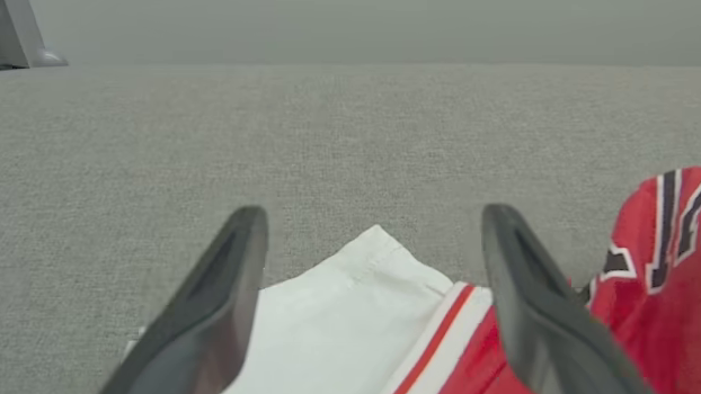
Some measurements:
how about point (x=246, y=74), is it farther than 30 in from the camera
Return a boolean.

False

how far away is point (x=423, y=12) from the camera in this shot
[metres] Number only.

0.623

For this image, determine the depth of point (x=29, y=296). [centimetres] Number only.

23.4

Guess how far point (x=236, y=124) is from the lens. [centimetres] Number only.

33.8

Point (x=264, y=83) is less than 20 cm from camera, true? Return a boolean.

False

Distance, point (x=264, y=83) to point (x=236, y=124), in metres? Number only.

0.059

